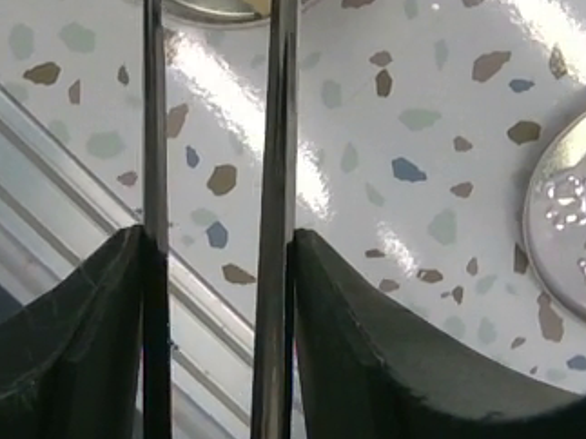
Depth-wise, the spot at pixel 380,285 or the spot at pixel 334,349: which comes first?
the spot at pixel 334,349
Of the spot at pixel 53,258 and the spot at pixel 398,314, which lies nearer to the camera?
the spot at pixel 398,314
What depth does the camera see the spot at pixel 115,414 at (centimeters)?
10.1 centimetres
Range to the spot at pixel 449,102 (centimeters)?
36.4 centimetres
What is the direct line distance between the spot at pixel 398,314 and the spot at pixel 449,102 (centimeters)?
28.1 centimetres
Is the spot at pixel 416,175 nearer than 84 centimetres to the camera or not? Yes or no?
yes
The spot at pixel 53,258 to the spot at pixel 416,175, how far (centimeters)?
20.6 centimetres
